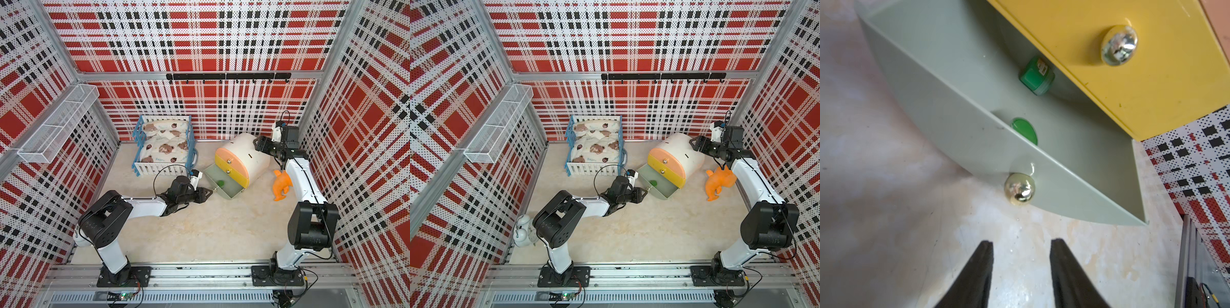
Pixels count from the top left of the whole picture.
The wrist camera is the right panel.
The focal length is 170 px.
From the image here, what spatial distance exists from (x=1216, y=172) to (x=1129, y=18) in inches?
22.61

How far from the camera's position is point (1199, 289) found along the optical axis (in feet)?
1.188

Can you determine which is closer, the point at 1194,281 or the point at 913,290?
the point at 913,290

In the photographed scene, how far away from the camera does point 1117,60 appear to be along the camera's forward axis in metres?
0.112

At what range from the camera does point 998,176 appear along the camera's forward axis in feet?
0.409

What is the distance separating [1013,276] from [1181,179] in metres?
0.589

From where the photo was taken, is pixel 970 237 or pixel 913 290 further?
pixel 970 237

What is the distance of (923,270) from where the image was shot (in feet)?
0.406

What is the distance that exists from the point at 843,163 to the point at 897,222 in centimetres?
5.3

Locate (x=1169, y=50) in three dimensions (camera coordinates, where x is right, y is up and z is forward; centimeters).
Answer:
(9.6, 6.5, 11.7)

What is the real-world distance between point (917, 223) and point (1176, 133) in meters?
0.630

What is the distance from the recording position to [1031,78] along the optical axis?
0.210 metres

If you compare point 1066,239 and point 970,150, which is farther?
point 1066,239

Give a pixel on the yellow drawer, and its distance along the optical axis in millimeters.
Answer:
(1143, 74), 132 millimeters

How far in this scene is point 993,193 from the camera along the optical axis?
177 mm

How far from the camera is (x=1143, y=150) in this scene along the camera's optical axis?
0.485 m

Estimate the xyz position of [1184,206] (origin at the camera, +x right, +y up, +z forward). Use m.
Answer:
(0.476, -0.146, 0.532)

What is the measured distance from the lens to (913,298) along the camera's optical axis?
0.116m
